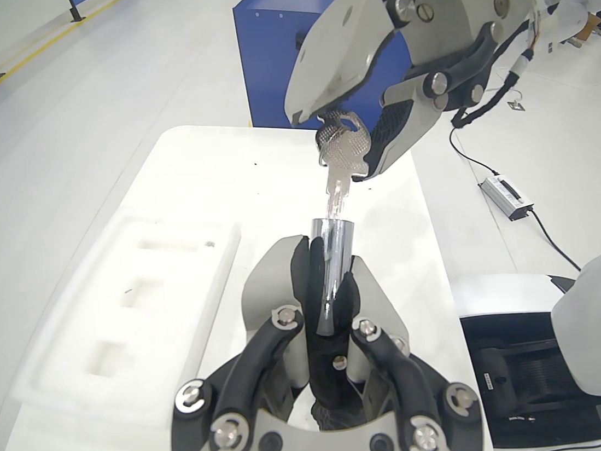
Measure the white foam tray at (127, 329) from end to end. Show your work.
Physical span: about 29.1 cm
Endpoints: (93, 417), (157, 218)
Span in pixels = sqrt((157 - 93)^2 + (417 - 218)^2) = 209 px
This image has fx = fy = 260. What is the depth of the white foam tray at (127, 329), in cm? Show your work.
Depth = focal length * physical span / span in pixels = 260 * 29.1 / 209 = 36.2 cm
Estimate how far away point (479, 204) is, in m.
1.436
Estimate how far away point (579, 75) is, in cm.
266.4
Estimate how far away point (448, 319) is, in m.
0.398
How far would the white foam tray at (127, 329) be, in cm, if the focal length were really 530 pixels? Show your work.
Depth = focal length * physical span / span in pixels = 530 * 29.1 / 209 = 73.8 cm
